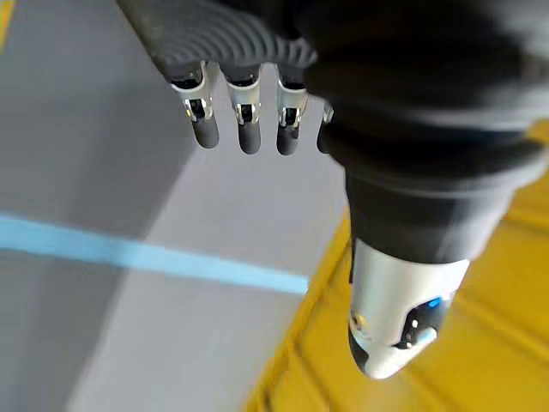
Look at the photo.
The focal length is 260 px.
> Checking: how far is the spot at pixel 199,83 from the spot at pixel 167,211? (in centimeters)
62cm
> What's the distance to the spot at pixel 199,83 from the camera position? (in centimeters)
11cm
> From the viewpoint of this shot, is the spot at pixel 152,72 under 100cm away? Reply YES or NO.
YES
